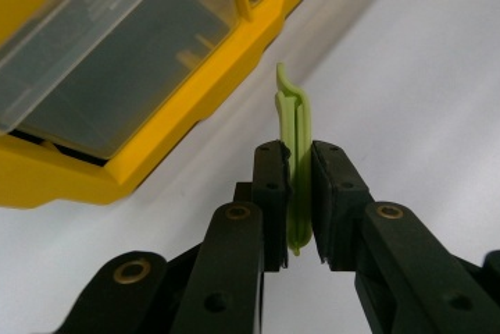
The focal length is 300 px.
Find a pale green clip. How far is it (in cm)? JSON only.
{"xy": [293, 107], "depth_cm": 9.4}
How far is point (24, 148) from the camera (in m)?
0.115
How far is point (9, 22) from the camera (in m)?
0.086
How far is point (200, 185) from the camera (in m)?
0.184
